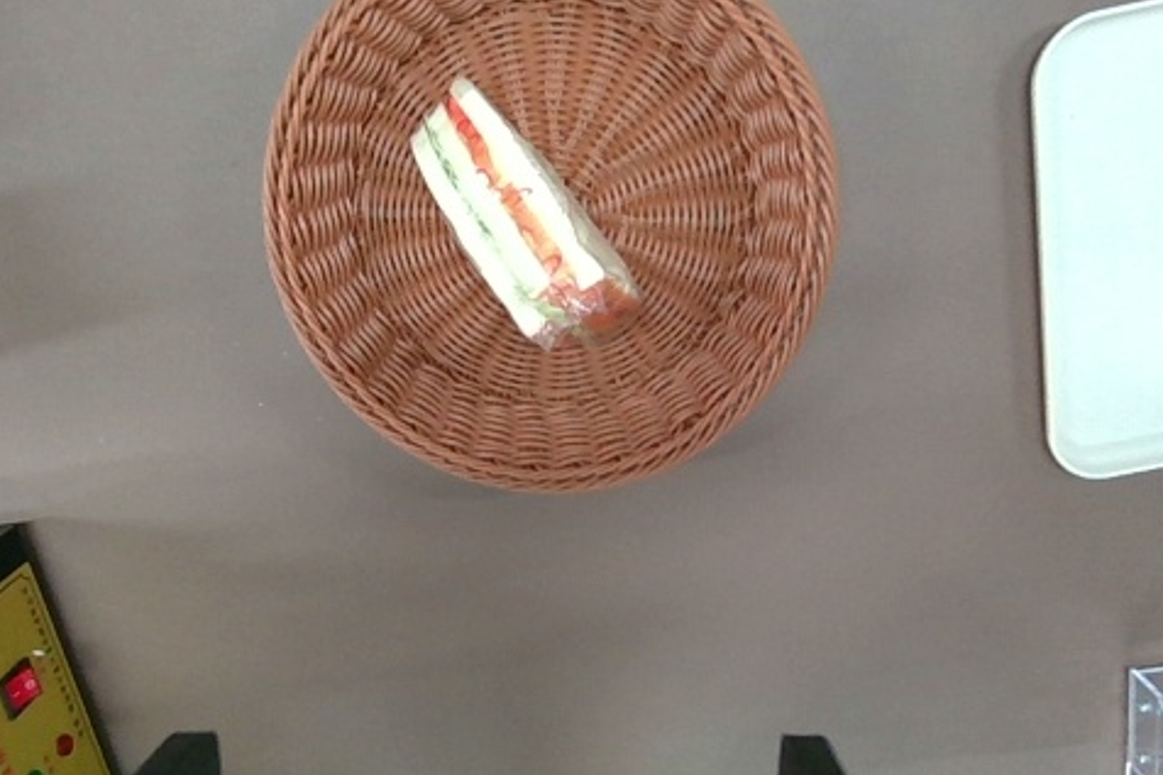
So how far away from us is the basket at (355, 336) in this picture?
Approx. 52.6 cm
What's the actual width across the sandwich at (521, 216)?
Approx. 5.4 cm
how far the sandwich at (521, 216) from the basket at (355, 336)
Approx. 13.6 cm
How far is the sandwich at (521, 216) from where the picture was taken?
Approx. 44.3 cm
